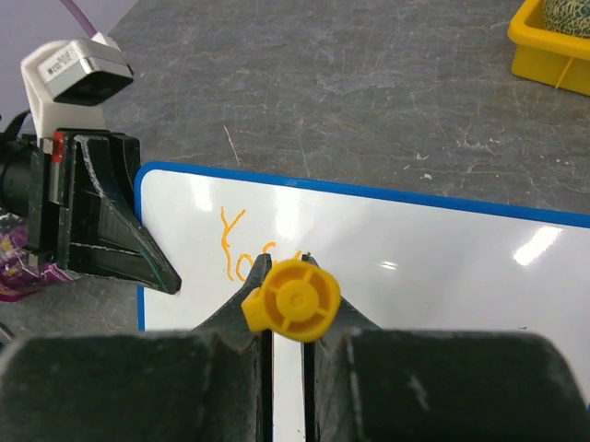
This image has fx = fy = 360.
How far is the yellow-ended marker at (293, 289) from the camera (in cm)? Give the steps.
Actual span ≈ 1.6 cm
Edge pixels: (284, 335), (299, 260)
Span in pixels = √((299 - 284)² + (335 - 260)²) = 76 px
Distance = focal length · actual span / span in pixels = 360 · 1.6 / 76 = 7.6 cm
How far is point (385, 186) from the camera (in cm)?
36.8
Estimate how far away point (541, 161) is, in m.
0.339
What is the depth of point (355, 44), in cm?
46.7
